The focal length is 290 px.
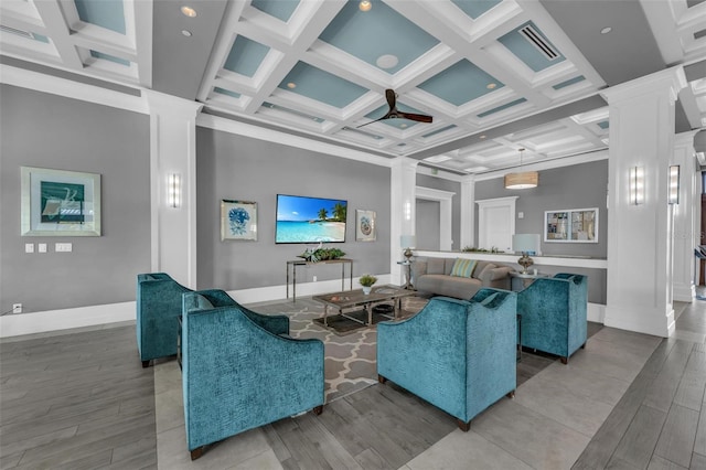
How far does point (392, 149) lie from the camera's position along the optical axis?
22.3 ft

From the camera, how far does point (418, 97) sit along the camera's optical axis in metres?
4.48

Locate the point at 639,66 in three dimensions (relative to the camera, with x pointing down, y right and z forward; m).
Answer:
(-2.03, 3.45, 3.53)

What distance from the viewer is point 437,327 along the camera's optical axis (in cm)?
201

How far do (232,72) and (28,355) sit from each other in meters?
4.04

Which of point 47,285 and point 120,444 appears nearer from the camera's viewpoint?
point 120,444

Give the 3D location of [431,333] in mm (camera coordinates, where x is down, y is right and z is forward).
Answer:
(693, 553, 2051)

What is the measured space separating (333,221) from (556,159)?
19.6ft

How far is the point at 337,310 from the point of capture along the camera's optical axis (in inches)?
191

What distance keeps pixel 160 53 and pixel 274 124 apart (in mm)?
2128

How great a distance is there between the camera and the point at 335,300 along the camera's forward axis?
3.88 metres

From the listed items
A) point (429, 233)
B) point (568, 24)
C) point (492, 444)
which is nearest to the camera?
point (492, 444)

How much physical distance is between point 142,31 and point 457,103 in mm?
4264

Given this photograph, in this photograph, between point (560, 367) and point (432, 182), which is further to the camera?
point (432, 182)

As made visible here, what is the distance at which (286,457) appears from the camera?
1714mm

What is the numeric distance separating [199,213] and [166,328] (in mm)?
2446

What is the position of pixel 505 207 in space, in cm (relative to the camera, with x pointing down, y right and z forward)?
(-81, 460, 880)

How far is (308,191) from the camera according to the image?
240 inches

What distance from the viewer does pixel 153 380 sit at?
2.64 m

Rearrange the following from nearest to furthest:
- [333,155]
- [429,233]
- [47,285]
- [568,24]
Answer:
[568,24], [47,285], [333,155], [429,233]

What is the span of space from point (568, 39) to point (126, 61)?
5.19 metres

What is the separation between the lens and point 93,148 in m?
4.08
